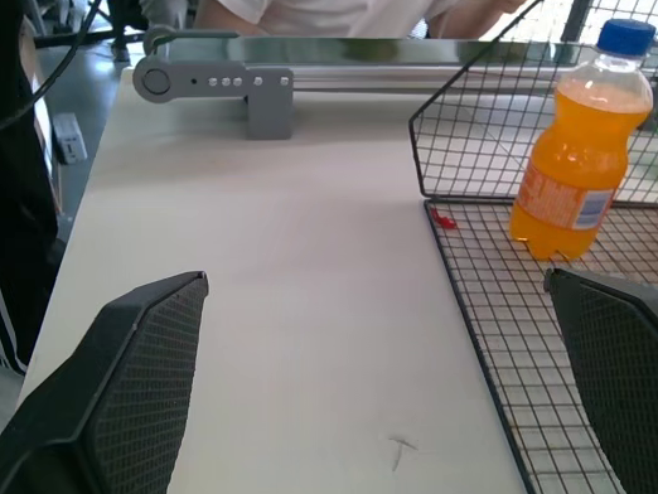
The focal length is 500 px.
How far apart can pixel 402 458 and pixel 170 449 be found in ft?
0.61

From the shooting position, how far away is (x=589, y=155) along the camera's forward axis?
1.025ft

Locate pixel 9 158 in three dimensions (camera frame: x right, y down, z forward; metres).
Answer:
(-0.510, -0.142, 0.792)

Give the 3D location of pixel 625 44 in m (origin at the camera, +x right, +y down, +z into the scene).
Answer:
(0.171, -0.116, 0.284)

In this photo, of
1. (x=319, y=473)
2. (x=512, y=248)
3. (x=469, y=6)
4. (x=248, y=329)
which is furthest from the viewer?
(x=469, y=6)

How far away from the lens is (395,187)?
44.0cm

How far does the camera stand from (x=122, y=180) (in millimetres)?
422

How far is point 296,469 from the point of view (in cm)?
23.1

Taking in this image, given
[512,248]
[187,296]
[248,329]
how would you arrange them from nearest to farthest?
1. [187,296]
2. [248,329]
3. [512,248]

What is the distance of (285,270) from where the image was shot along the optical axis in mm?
343

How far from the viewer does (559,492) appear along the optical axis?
0.23 meters

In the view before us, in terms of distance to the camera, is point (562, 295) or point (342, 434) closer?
point (562, 295)

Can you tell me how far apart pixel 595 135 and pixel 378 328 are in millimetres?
180

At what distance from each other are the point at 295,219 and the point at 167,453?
0.32m

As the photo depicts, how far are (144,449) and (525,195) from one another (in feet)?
1.10

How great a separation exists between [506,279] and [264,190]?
0.679ft

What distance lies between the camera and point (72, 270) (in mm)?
330

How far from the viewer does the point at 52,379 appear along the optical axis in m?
0.06

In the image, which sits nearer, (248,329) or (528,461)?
(528,461)

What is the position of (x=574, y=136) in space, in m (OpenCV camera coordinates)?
(0.154, -0.069, 0.311)

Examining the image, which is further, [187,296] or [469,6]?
[469,6]

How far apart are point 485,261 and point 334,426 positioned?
7.02 inches

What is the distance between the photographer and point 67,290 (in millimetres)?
314
